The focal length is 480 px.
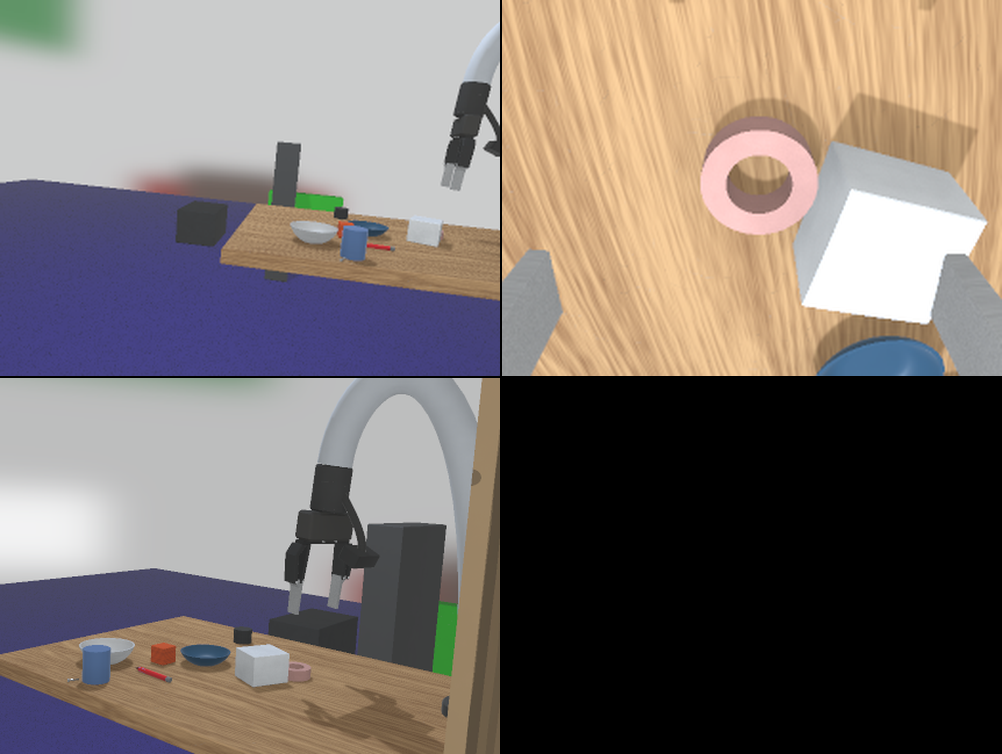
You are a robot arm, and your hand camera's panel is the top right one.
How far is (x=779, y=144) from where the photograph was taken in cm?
21.8

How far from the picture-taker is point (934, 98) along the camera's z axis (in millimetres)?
227

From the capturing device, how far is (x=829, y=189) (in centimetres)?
22.3

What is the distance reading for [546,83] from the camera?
0.221 metres

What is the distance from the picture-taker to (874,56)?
0.217 metres

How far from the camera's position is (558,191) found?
250mm

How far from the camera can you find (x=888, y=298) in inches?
8.70

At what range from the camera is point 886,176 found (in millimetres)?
215

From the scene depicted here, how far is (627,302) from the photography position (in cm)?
28.9
